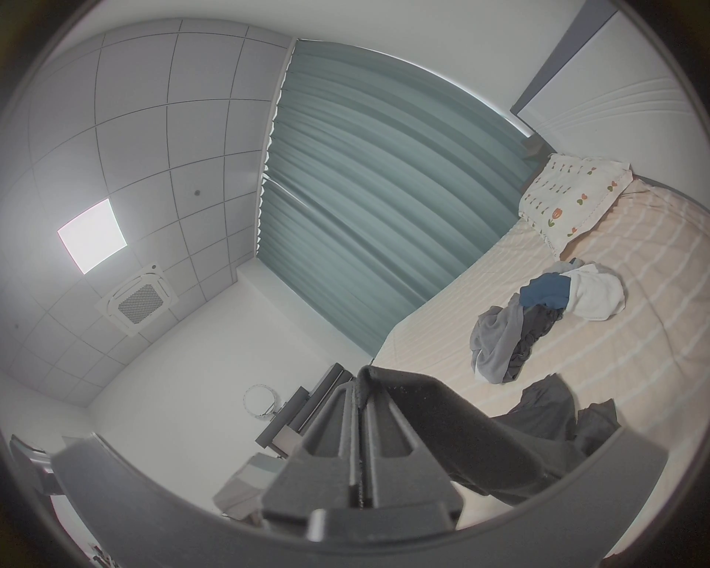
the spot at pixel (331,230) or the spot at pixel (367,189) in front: spot at pixel (367,189)
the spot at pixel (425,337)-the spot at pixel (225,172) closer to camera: spot at pixel (425,337)
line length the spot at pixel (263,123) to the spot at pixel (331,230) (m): 1.52
